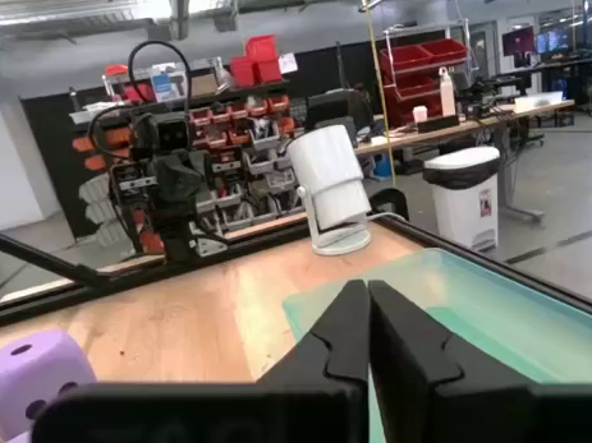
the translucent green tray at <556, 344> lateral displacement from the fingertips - right by 7 inches
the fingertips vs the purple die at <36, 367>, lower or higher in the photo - higher
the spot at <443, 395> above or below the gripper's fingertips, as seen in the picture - below
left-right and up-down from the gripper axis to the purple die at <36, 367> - left by 10 inches / down by 7 inches
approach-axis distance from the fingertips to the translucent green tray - 7 inches
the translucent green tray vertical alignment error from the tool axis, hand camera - down by 6 inches
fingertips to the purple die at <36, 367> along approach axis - 8 inches
